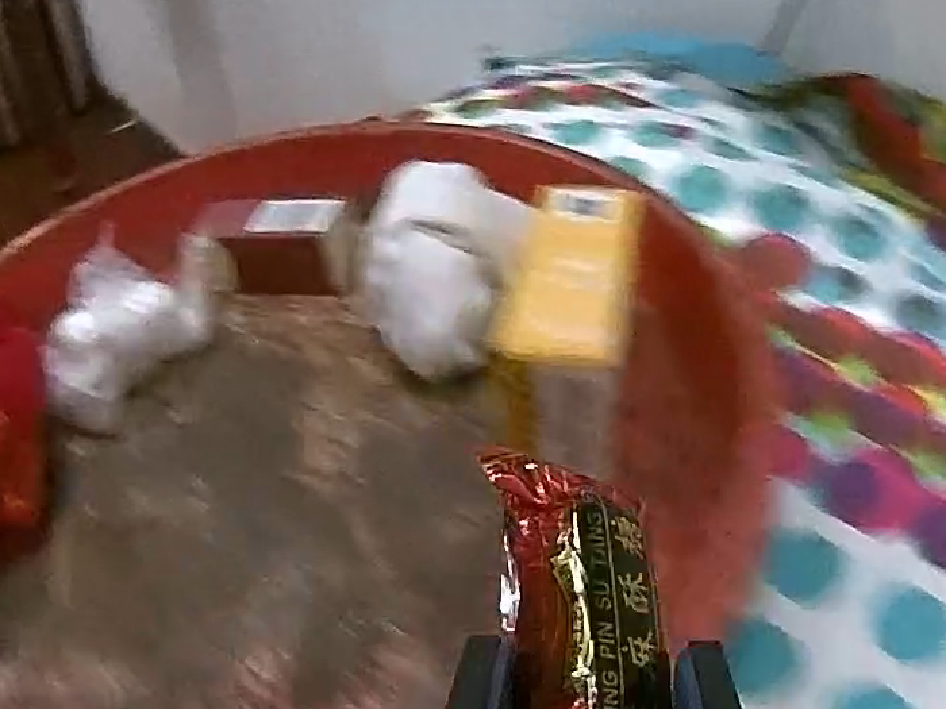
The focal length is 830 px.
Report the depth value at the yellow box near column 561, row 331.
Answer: 0.212 metres
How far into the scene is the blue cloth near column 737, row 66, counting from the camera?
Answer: 0.397 metres
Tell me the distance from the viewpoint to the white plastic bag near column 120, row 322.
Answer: 0.259 metres
